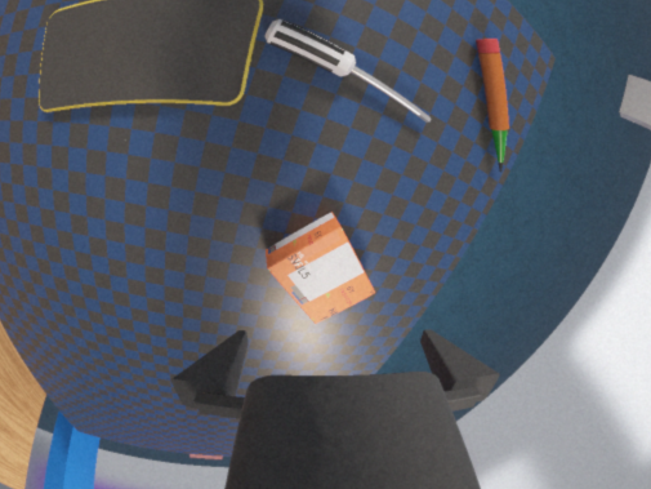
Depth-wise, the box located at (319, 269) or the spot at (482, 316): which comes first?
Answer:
box located at (319, 269)
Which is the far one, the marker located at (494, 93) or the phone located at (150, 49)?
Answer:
marker
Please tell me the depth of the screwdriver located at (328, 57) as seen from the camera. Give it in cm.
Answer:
13.5
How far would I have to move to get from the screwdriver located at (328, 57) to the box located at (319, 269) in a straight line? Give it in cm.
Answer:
14.7
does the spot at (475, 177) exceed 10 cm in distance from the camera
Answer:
yep
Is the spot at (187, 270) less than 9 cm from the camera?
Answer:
nope
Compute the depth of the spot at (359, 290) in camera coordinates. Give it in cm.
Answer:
22.7
